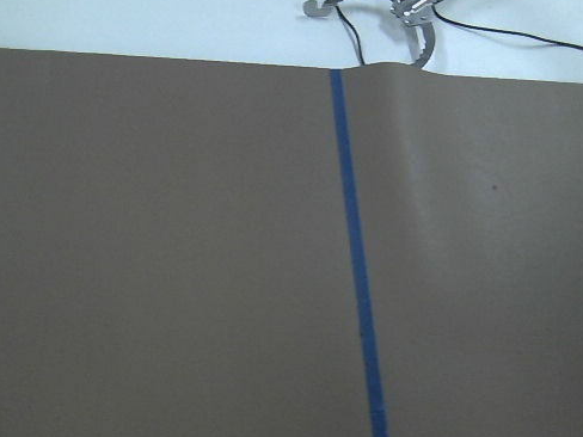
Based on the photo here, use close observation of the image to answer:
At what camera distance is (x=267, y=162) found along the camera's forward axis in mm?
431

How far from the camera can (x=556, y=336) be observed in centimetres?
38.2

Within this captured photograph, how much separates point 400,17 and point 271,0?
0.15m

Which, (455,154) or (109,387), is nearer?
(109,387)

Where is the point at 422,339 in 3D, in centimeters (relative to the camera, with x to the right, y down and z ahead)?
(8.9, 8.3, 37.4)

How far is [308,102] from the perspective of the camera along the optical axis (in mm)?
464

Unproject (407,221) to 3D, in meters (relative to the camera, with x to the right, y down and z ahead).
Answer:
(0.088, 0.002, 0.417)

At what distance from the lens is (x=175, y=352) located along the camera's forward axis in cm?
35.5

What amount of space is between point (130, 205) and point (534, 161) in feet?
1.05

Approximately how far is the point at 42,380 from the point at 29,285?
0.07m

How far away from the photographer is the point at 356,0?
2.202 ft

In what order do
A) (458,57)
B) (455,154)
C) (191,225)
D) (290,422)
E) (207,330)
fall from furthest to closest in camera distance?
(458,57) → (455,154) → (191,225) → (207,330) → (290,422)

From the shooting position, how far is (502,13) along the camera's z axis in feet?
2.25

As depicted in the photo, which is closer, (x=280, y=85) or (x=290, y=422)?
(x=290, y=422)

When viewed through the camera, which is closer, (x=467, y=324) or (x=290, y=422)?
(x=290, y=422)

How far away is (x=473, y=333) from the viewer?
37.8 centimetres

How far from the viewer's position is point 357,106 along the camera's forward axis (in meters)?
0.47

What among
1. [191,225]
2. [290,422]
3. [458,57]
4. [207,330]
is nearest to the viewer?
[290,422]

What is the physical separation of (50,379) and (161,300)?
8.2cm

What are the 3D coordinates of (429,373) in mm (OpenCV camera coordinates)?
(92, 103, 363)

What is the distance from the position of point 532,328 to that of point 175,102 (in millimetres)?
320

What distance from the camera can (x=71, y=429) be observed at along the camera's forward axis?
0.33m

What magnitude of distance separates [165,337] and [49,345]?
7.2cm
